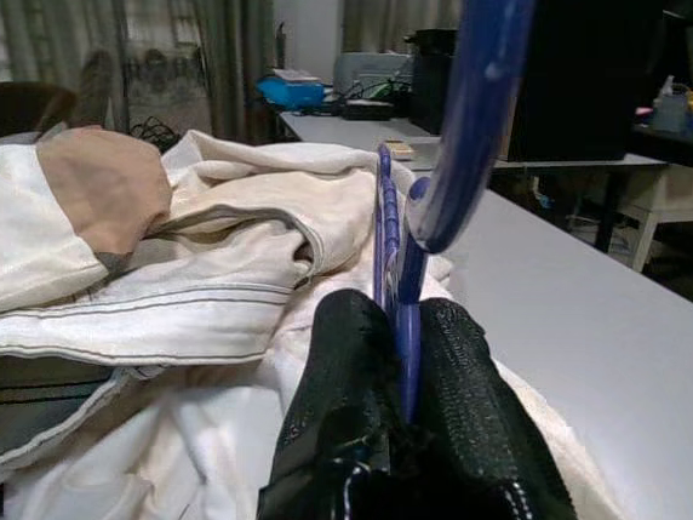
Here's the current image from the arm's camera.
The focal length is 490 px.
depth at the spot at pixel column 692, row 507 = 21.8 centimetres
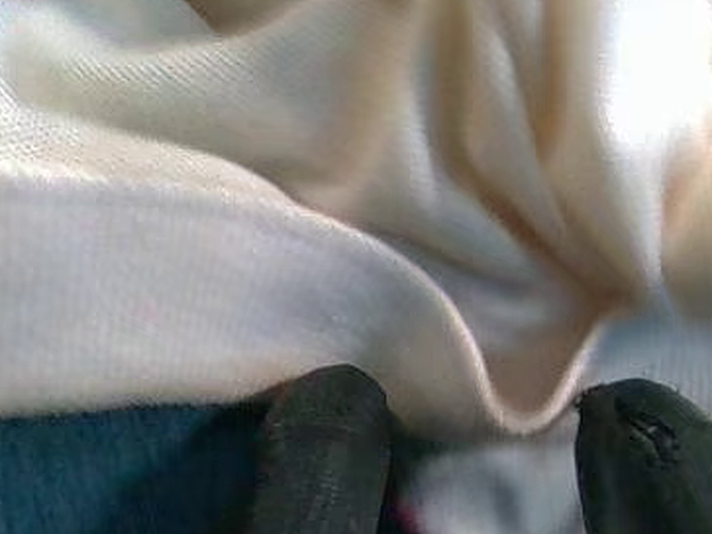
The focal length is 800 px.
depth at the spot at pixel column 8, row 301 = 7.6 centimetres
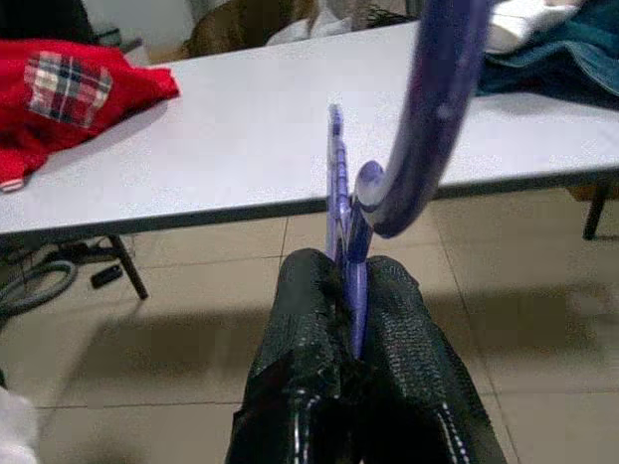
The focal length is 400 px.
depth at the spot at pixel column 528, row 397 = 80.8 centimetres
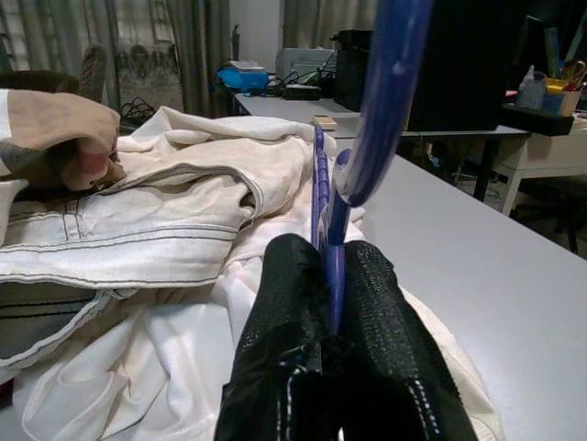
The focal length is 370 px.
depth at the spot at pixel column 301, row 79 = 130.0 centimetres
